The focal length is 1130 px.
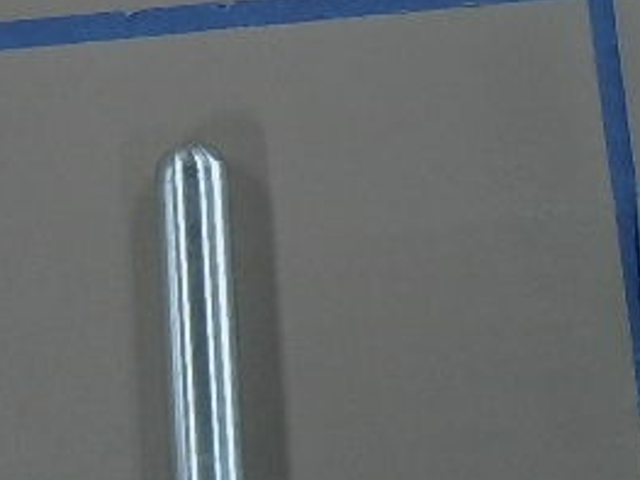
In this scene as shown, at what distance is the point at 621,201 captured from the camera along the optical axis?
400 mm

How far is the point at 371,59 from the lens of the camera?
0.40 metres

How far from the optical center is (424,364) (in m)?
0.40

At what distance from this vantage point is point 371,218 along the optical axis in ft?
1.30

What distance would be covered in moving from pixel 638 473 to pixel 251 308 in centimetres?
14.9

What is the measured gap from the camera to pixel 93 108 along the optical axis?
39.2cm

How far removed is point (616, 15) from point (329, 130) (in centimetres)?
11.3

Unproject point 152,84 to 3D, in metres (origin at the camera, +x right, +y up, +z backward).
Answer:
(-0.057, 0.054, -0.393)

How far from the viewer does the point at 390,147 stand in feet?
1.30

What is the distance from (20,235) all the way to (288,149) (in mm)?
93

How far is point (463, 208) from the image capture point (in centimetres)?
39.8

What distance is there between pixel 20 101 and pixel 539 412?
20.8cm

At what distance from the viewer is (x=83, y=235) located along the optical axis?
39.3 cm

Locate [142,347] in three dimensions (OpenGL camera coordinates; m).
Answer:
(-0.059, -0.036, -0.394)

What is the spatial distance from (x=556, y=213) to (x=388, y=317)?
70 millimetres

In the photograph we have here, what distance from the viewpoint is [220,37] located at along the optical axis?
1.291 ft

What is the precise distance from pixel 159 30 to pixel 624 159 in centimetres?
17.0

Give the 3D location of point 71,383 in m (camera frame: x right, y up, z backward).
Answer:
(-0.082, -0.047, -0.393)
